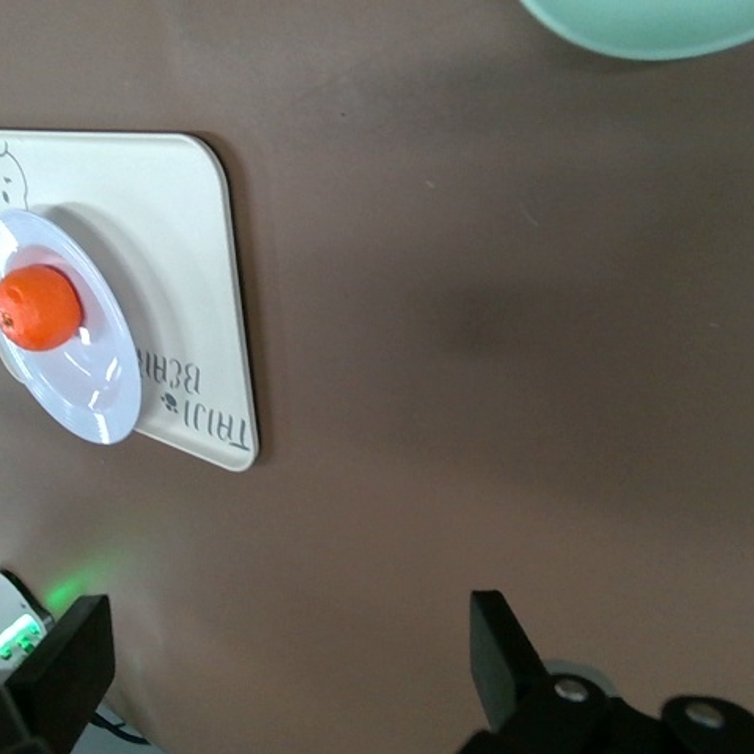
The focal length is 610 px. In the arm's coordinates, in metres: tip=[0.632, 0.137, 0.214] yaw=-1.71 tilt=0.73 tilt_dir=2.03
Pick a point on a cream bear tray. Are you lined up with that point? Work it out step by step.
Cream bear tray: pixel (139, 197)
Spot straight below the gripper: (553, 332)
Error right in the picture ≈ -0.314 m
Error up in the picture ≈ 0.033 m
Picture right, in the arm's axes = (cos(yaw), sin(yaw)) = (cos(-1.71), sin(-1.71)) = (-0.139, -0.990)
Picture up, in the arm's axes = (-sin(yaw), cos(yaw)) = (0.990, -0.139)
Move = error right × picture right + error up × picture up = -0.314 × (-0.139, -0.990) + 0.033 × (0.990, -0.139) = (0.076, 0.306) m
New position = tip + move = (0.632, 0.137) + (0.076, 0.306) = (0.708, 0.443) m
Length of the move = √(0.076² + 0.306²) = 0.315 m
Lined up (within 0.02 m)? 0.315 ≥ 0.02, so no
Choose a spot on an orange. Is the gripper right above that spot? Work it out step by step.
Orange: pixel (38, 310)
Spot straight below the gripper: (553, 332)
Error right in the picture ≈ -0.412 m
Error up in the picture ≈ -0.065 m (as if seen from straight overhead; perspective puts the point's pixel above the landing spot)
Picture right, in the arm's axes = (cos(yaw), sin(yaw)) = (cos(-1.71), sin(-1.71)) = (-0.139, -0.990)
Picture up, in the arm's axes = (-sin(yaw), cos(yaw)) = (0.990, -0.139)
Move = error right × picture right + error up × picture up = -0.412 × (-0.139, -0.990) + (-0.065) × (0.990, -0.139) = (-0.007, 0.417) m
New position = tip + move = (0.632, 0.137) + (-0.007, 0.417) = (0.625, 0.554) m
Length of the move = √((-0.007)² + 0.417²) = 0.417 m
Lined up (within 0.02 m)? 0.417 ≥ 0.02, so no
